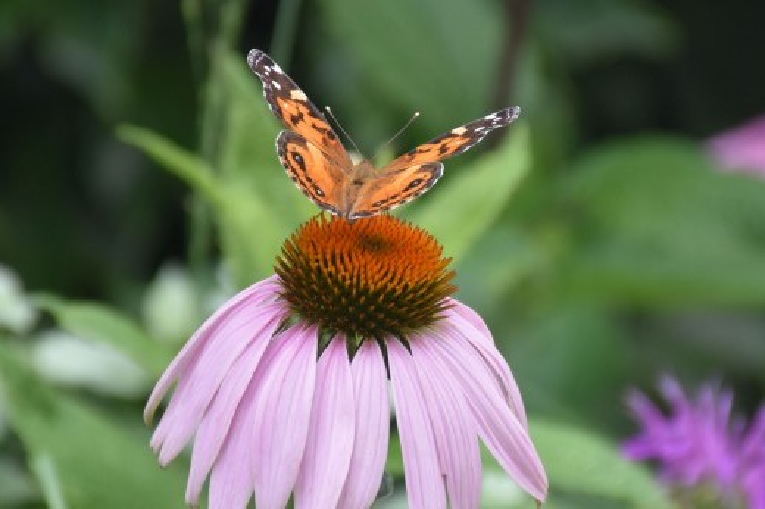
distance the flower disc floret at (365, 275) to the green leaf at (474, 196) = 129 mm
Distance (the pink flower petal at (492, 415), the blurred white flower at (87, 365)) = 246 mm
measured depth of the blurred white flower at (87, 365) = 605 mm
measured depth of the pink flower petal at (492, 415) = 380 mm
